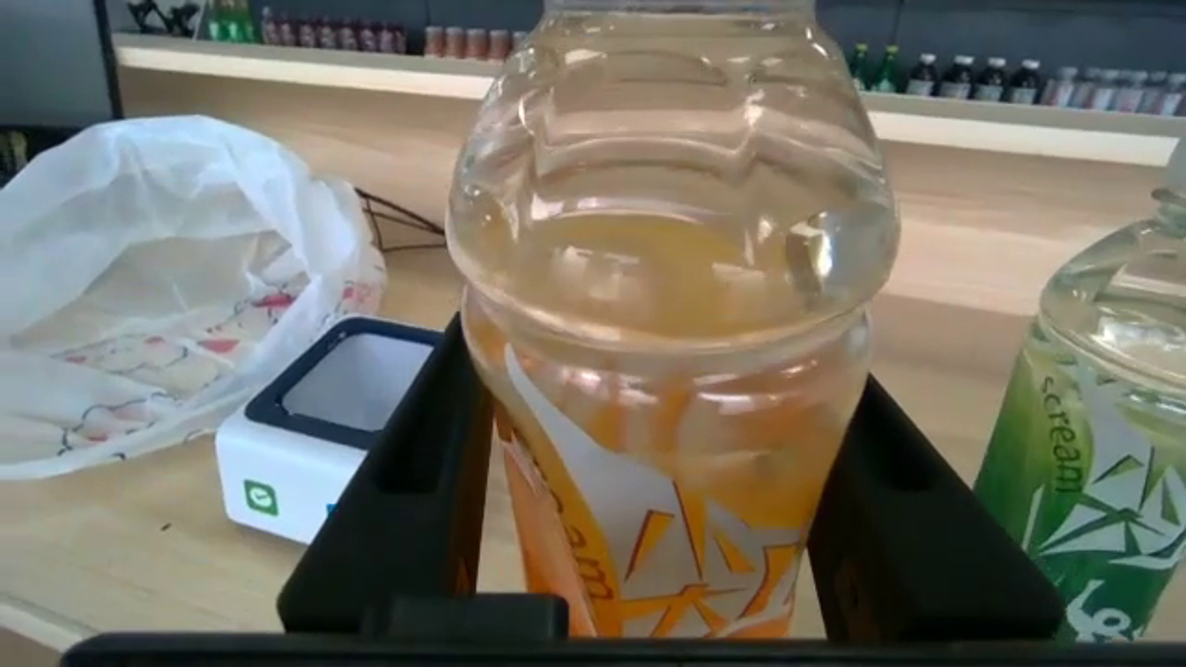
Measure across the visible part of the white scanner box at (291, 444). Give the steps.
Real span ≈ 13.0 cm
Endpoints: (241, 524), (371, 317)
Apparent span = √((371 − 241)² + (524 − 317)²) = 244 px
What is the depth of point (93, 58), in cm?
61.4
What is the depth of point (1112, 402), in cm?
15.7
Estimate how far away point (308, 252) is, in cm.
46.2
